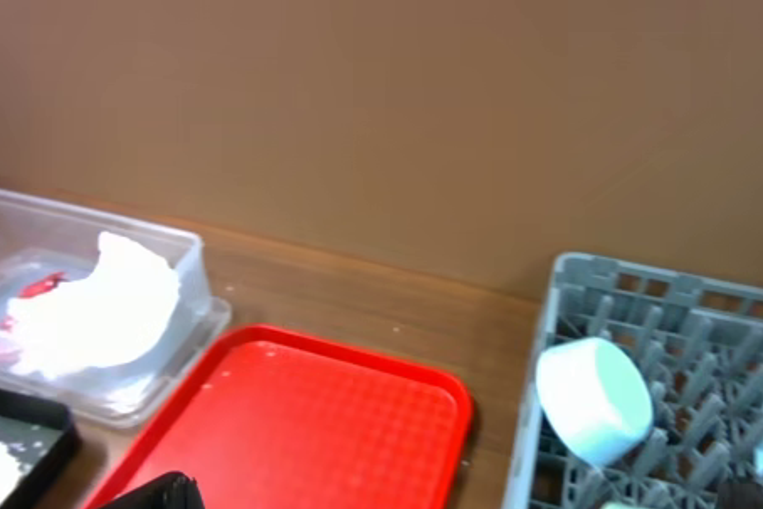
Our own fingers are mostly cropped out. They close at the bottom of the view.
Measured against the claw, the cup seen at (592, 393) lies right.
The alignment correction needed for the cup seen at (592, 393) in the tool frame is 11.2 centimeters to the right and 18.8 centimeters down.
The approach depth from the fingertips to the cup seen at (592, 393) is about 31.1 centimeters.
